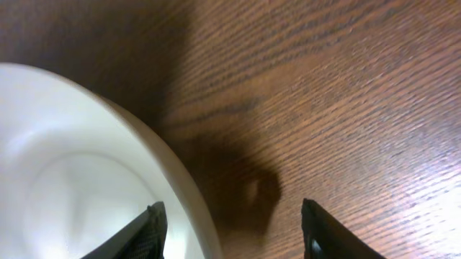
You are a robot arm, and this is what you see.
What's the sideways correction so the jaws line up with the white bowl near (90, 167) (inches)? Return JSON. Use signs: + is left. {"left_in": 3.3}
